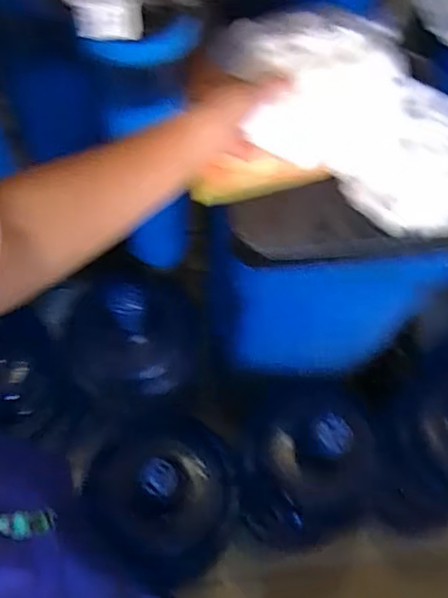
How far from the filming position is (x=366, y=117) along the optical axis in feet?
2.076

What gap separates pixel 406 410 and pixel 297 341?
0.210 m

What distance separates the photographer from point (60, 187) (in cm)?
44.7

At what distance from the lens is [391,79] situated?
606mm

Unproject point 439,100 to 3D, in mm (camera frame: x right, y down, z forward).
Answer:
(256, -236, 707)

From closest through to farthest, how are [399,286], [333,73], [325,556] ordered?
[333,73] → [399,286] → [325,556]

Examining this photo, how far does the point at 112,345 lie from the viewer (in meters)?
1.076

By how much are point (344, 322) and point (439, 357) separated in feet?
1.068

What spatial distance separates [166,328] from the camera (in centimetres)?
106.1

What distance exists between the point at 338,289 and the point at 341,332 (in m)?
0.075

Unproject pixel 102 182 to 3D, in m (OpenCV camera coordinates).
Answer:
(-0.093, -0.089, 0.464)

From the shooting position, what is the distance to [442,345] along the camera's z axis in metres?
1.240

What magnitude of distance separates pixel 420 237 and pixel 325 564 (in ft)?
2.757

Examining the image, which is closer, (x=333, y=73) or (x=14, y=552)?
(x=14, y=552)

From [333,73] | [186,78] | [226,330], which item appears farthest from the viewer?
[226,330]

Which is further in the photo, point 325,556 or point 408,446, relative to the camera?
point 325,556

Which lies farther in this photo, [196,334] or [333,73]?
[196,334]

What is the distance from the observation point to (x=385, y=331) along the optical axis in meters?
1.009

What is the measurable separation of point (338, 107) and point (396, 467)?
64.3 cm

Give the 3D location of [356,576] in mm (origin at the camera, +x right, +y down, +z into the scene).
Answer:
(269, 557, 1267)

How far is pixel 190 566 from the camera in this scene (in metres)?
1.012

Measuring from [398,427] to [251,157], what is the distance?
573 mm

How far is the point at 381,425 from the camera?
1027 millimetres
